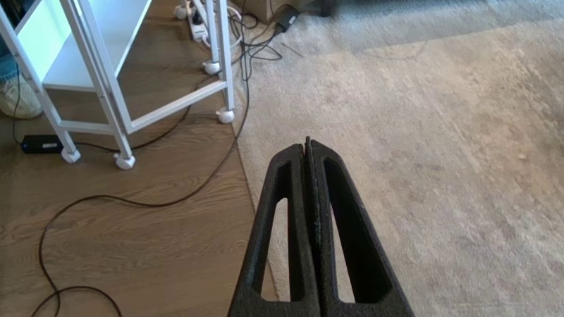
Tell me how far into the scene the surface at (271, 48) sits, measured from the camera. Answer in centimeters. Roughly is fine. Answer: approximately 166 centimeters
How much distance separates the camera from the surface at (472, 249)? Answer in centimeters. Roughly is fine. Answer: approximately 118 centimeters
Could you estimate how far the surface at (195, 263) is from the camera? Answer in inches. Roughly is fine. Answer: approximately 45 inches
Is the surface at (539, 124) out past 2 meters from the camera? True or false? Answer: false
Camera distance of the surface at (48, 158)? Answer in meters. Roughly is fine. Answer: approximately 1.33 meters
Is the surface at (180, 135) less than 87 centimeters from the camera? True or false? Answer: false
